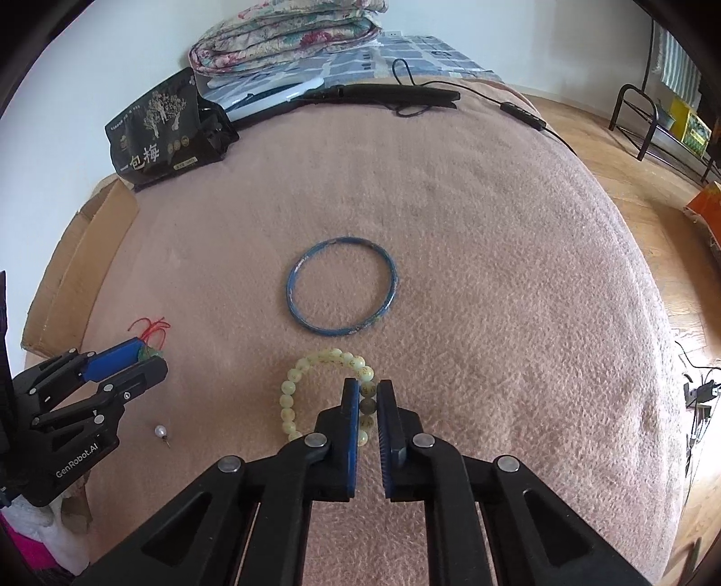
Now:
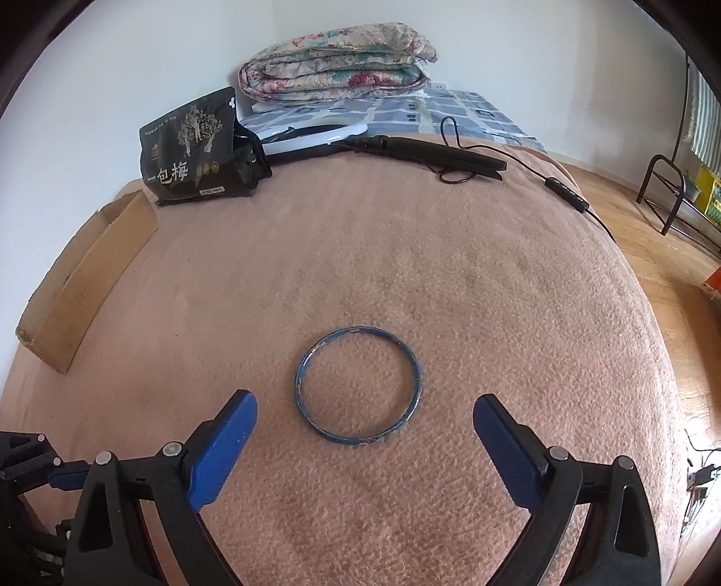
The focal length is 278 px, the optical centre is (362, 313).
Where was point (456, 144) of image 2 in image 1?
[410, 83]
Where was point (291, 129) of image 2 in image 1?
[250, 95]
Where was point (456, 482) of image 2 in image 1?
[442, 356]
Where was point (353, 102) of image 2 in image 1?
[307, 60]
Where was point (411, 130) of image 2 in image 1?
[366, 76]
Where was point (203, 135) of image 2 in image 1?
[169, 115]
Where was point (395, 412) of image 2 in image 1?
[377, 302]
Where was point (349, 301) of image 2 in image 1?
[324, 222]
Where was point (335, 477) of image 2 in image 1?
[333, 367]
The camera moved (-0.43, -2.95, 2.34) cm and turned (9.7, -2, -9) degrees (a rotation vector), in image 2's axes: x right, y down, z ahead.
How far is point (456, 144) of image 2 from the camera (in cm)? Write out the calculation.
Same point in image 1: (410, 83)
Lens distortion: too large to triangulate
Depth by eye ≈ 35.6 cm
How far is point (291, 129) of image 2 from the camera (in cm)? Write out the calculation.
Same point in image 1: (250, 95)
Lens distortion: too large to triangulate
Depth by eye ≈ 47.0 cm
